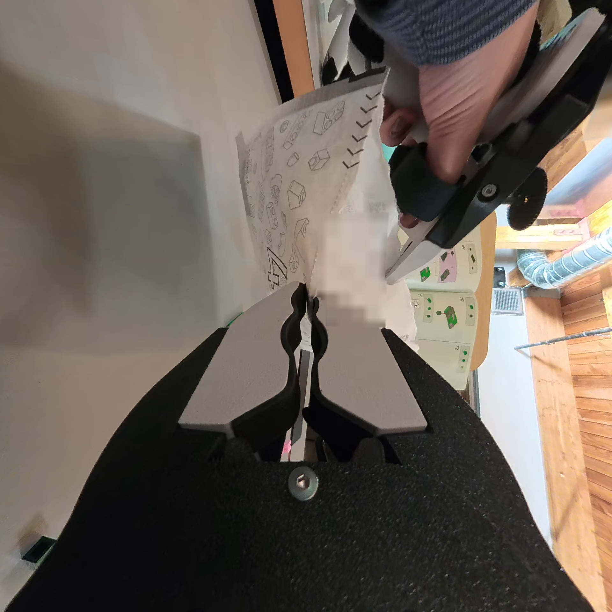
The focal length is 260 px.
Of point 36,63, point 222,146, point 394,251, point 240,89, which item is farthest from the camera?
point 240,89

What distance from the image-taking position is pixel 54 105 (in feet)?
0.354

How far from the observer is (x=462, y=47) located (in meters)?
0.094

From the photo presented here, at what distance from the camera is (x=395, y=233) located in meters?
0.166

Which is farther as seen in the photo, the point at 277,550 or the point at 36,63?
the point at 36,63

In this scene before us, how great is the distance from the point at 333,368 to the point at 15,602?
0.071 meters

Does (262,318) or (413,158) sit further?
(413,158)

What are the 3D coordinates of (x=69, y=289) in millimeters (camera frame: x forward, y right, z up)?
(118, -109, 8)

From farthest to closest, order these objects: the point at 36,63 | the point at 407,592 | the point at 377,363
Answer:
1. the point at 36,63
2. the point at 377,363
3. the point at 407,592

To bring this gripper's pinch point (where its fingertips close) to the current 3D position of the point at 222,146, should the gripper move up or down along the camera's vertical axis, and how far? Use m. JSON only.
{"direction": "up", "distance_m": 0.134}

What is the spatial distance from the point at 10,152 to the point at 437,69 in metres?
0.169

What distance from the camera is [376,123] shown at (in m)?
0.098

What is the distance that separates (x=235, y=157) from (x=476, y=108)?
0.694 feet

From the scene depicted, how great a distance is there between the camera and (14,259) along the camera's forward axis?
99mm

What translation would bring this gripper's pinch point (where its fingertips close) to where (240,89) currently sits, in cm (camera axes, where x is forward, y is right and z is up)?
(11.4, -6.6, 20.7)

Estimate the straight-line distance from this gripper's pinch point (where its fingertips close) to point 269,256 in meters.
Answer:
0.030

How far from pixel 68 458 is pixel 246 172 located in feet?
0.564

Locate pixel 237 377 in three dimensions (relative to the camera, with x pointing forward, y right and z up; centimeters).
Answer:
(7.5, -2.0, -2.1)

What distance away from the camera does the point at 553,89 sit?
103mm

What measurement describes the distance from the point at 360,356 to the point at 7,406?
13.6 centimetres

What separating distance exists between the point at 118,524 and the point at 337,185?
11.2cm

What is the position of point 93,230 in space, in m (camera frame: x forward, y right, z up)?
(0.126, -0.105, 0.037)

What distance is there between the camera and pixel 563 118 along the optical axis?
0.324 feet

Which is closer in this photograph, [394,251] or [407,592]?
[407,592]

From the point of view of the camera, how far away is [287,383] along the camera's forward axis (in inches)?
2.88

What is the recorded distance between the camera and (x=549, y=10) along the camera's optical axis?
0.110 metres

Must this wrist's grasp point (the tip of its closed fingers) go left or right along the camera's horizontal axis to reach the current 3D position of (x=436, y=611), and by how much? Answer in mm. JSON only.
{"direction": "right", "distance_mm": 18}
